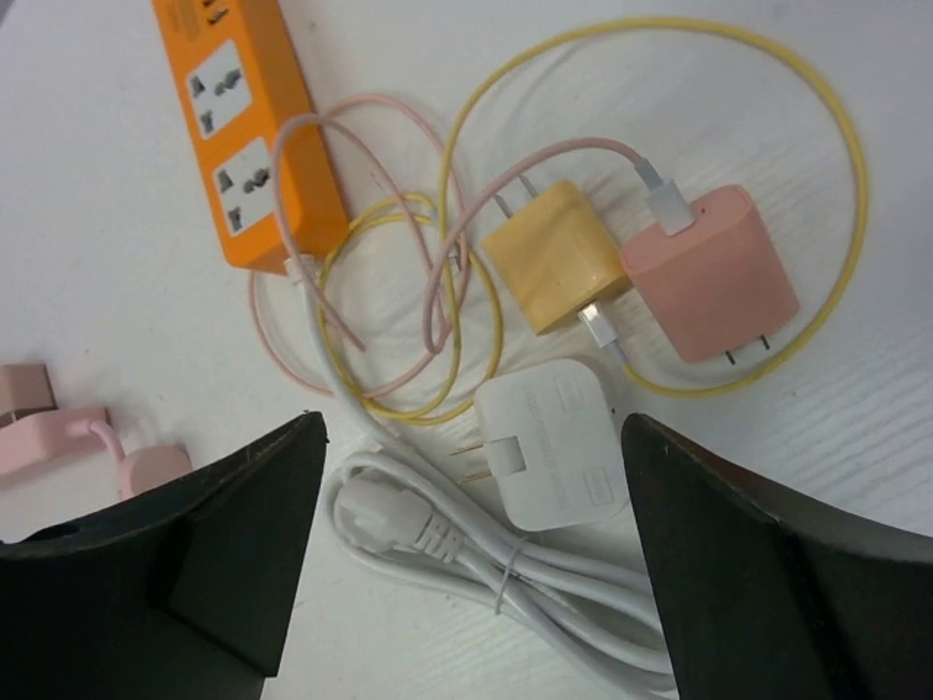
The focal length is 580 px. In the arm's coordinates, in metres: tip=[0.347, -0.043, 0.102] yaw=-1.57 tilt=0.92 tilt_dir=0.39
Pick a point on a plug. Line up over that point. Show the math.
Plug: pixel (710, 280)
Spot straight below the gripper: (566, 396)
Offset right in the picture ≈ 0.053 m
Offset up in the picture ≈ 0.041 m
Picture right, in the arm's axes = (cos(yaw), sin(yaw)) = (cos(-1.57), sin(-1.57)) = (0.001, -1.000)
Picture up, in the arm's axes = (-sin(yaw), cos(yaw)) = (1.000, 0.001)
Move = offset right · picture right + offset up · picture up = 0.053 · (0.001, -1.000) + 0.041 · (1.000, 0.001) = (0.041, -0.053) m
Goal = tip + move = (0.347, -0.043) + (0.041, -0.053) = (0.388, -0.096) m
Distance to move = √(0.041² + (-0.053)²) = 0.067 m
Lined up before moving (within 0.02 m)? 0.067 ≥ 0.02, so no
